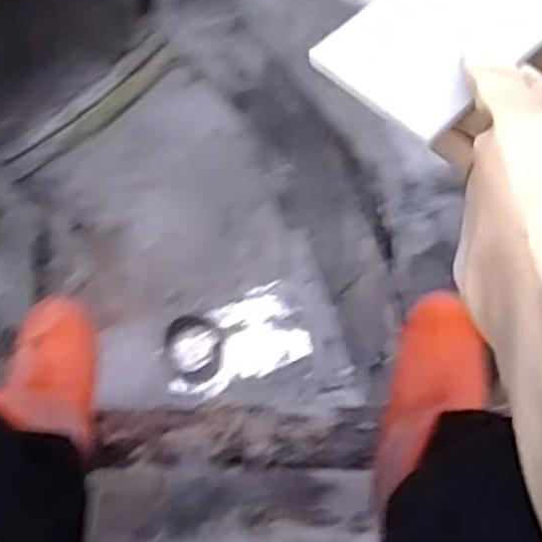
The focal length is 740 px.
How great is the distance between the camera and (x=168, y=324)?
1115mm

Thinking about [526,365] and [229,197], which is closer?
[526,365]

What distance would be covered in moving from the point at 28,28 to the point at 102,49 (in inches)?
5.07

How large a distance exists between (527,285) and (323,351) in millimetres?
849

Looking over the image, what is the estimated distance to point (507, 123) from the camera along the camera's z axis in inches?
11.16

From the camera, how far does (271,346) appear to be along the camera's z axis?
1.10m

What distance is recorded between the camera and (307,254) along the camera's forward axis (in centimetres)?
112.8

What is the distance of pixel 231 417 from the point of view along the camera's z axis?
782 millimetres

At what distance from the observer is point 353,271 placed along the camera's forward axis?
1.06 m

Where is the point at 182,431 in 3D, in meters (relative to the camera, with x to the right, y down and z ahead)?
(-0.085, 0.157, 0.784)

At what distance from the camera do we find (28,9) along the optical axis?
1272 millimetres

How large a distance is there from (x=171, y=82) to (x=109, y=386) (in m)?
0.48

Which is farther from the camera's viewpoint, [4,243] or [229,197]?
[229,197]

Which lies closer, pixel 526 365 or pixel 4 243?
pixel 526 365

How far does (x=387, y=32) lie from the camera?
34.1 centimetres

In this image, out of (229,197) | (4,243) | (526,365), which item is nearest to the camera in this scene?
(526,365)

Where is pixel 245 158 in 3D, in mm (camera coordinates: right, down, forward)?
(-40, -185, 1200)

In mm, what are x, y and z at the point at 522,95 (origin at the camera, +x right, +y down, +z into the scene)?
(105, -73, 293)

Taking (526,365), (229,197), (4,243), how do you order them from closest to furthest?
1. (526,365)
2. (4,243)
3. (229,197)

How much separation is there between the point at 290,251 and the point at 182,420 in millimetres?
429

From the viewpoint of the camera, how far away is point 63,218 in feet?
3.83

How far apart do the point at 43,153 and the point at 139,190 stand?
6.26 inches

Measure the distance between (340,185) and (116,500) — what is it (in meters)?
0.51
